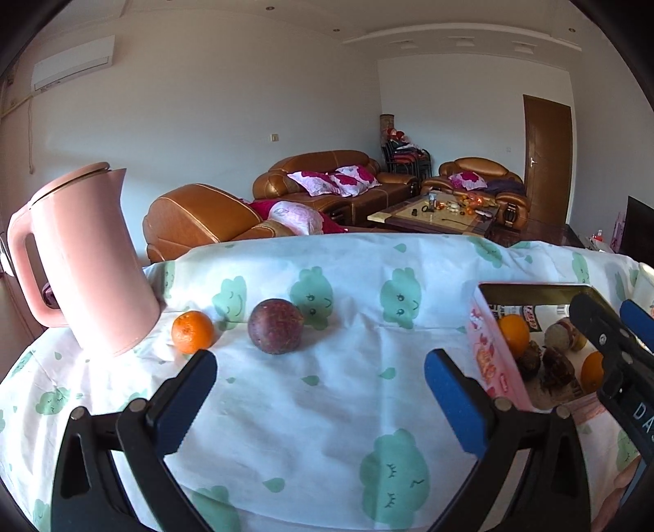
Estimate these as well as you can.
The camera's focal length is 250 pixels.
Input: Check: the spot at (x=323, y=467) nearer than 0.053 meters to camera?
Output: no
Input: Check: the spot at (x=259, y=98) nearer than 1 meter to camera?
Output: no
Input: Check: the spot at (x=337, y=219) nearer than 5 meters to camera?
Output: yes
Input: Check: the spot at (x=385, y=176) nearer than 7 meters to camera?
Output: yes
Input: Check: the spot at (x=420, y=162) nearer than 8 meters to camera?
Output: yes
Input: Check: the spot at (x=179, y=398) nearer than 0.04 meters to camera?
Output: no
